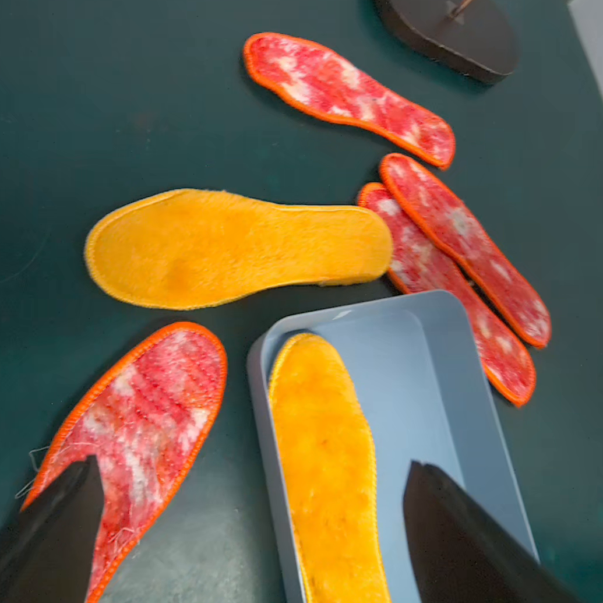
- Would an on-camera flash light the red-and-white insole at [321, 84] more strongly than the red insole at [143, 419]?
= no
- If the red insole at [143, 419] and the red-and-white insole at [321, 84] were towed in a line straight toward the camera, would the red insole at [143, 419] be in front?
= yes
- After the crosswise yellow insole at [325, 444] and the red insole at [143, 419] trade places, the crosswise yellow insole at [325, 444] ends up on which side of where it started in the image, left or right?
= left
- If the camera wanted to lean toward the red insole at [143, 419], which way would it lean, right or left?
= left
